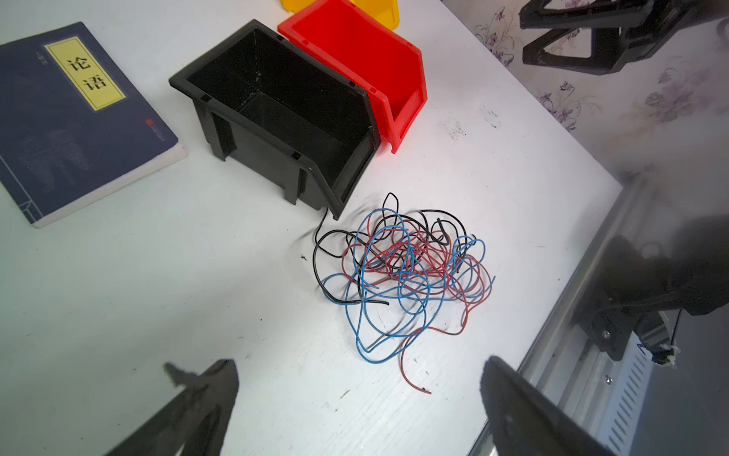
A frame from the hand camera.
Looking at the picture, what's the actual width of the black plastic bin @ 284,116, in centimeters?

12.8 cm

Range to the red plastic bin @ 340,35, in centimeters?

36.0 cm

